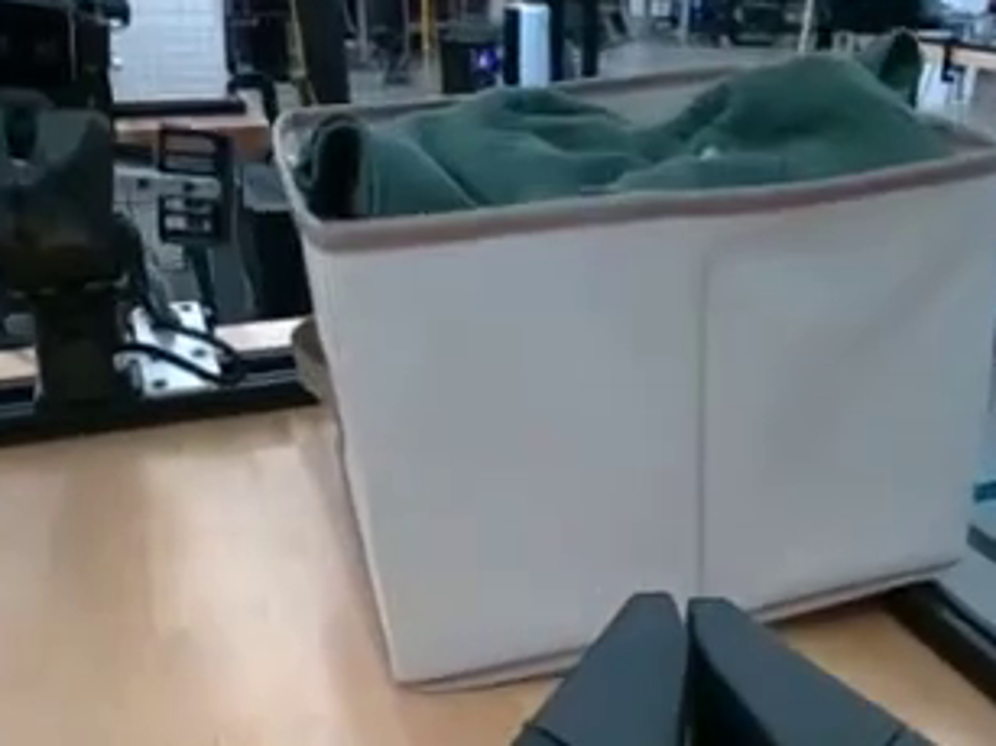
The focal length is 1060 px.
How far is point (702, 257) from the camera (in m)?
0.414
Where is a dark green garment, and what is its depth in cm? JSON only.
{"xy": [809, 118], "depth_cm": 49.6}
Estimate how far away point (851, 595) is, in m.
0.527
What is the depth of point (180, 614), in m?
0.526
